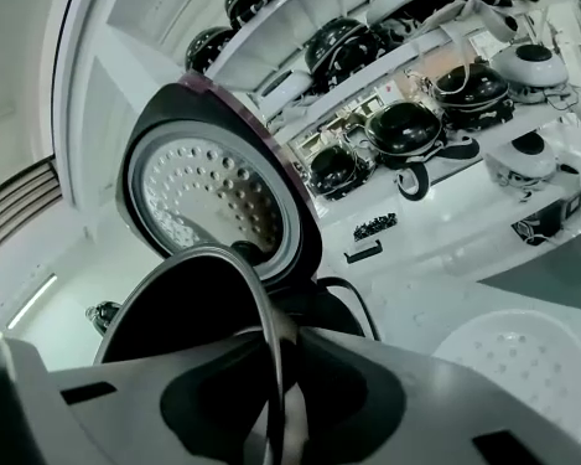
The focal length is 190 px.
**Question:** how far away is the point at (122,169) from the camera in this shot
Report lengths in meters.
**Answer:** 0.182 meters

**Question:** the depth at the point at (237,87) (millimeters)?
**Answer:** 927 millimeters

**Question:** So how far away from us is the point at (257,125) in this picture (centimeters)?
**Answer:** 14.1 centimeters

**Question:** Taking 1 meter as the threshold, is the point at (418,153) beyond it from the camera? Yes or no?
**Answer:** No

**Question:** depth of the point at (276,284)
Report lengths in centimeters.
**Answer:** 24.5 centimeters

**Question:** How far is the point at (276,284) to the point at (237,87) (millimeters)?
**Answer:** 1187 millimeters

